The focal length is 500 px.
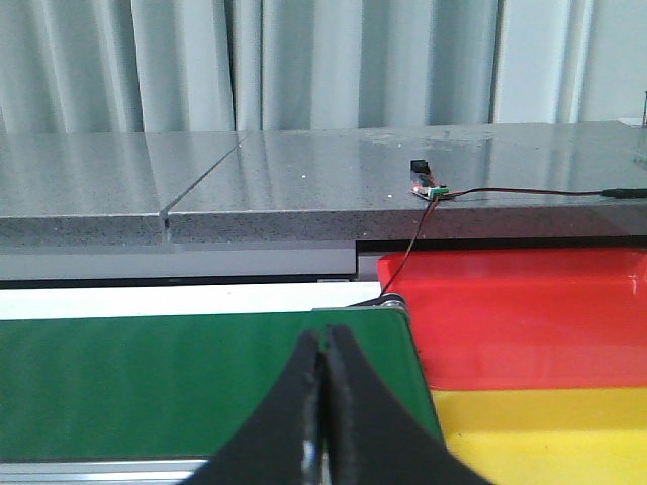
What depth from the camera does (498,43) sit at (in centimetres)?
115.9

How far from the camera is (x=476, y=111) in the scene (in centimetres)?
120.5

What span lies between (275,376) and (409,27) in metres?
1.018

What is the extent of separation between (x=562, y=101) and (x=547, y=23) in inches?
6.97

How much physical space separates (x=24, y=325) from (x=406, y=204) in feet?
1.288

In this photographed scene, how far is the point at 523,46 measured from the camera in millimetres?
1137

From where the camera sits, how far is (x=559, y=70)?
1138mm

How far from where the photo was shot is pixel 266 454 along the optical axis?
0.067 m

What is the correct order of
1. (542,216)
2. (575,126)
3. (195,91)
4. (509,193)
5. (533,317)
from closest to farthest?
(533,317)
(542,216)
(509,193)
(575,126)
(195,91)

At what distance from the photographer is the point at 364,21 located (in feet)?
3.703

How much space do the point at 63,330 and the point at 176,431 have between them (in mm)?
162

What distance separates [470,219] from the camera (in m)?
0.562

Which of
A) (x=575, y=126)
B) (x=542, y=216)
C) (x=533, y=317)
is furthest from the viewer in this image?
(x=575, y=126)

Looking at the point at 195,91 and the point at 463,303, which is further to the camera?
the point at 195,91

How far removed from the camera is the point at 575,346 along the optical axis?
0.468 m

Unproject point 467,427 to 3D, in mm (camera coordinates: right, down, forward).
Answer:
(106, 142, 362)

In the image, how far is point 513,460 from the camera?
1.105 ft

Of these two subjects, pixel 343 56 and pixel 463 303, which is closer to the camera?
pixel 463 303

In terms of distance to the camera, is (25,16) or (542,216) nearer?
(542,216)

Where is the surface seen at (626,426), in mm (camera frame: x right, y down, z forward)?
(217, 139, 356)

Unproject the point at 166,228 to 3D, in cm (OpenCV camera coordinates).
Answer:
(-18.0, -0.3, 58.4)

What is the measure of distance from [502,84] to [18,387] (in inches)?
44.81

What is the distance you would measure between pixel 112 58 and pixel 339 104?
0.534 m
